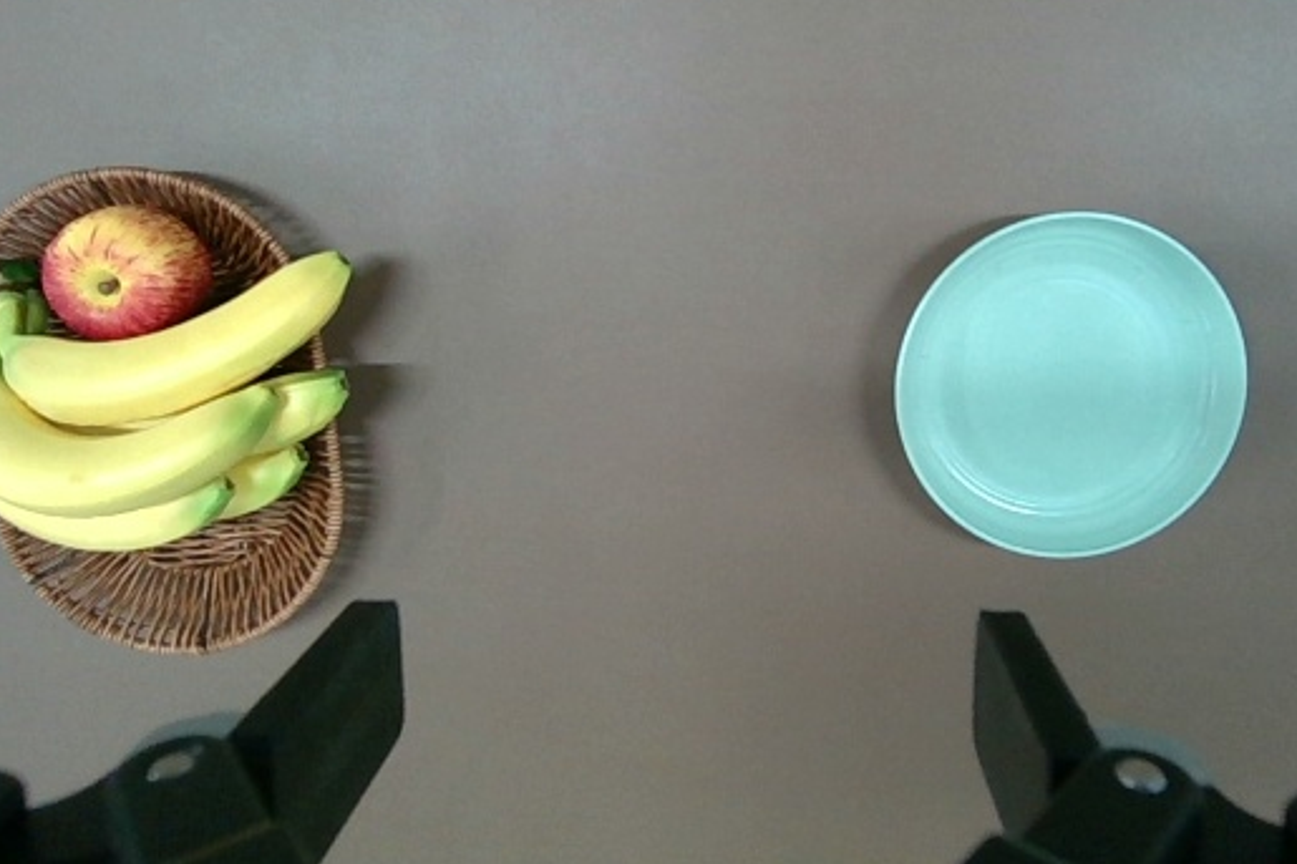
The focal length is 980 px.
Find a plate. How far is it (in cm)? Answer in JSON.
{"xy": [1071, 381], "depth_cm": 56.5}
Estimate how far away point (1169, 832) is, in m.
0.10
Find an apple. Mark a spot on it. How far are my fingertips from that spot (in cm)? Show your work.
Where the fingertips would meet: at (689, 664), depth ≈ 16.4 cm
Apple: at (119, 268), depth ≈ 48.7 cm
Forward = object depth - fingertip depth = 48.7 - 16.4 = 32.3 cm
Right of the fingertips ≈ -30.7 cm
Down from the fingertips ≈ -7.6 cm
Total distance = sqrt(forward^2 + right^2 + down^2) = sqrt(32.3^2 + (-30.7)^2 + (-7.6)^2) = 45.2 cm
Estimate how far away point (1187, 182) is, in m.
0.56
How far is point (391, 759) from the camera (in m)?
0.60
